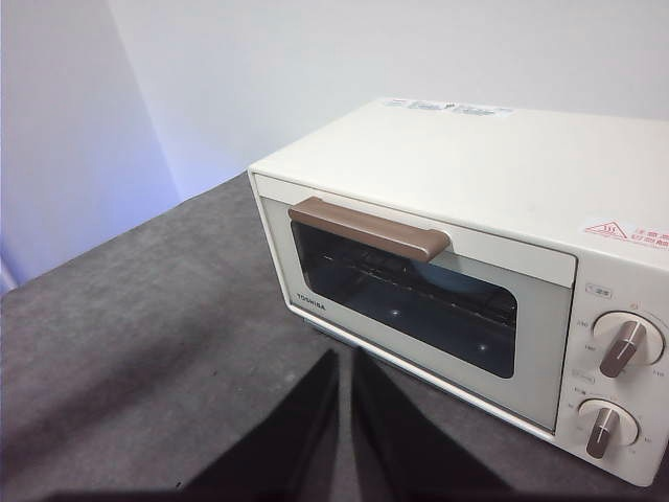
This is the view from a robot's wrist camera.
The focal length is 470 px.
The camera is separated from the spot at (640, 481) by 31.4 centimetres.
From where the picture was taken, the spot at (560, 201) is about 30.2 centimetres away.
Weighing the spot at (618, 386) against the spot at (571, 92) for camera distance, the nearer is the spot at (618, 386).
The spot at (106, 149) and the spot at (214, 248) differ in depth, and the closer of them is the spot at (214, 248).
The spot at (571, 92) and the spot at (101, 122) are 93.9 centimetres apart.
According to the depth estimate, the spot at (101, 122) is 104.8 centimetres from the camera.
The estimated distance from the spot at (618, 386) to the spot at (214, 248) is 57.9 centimetres.
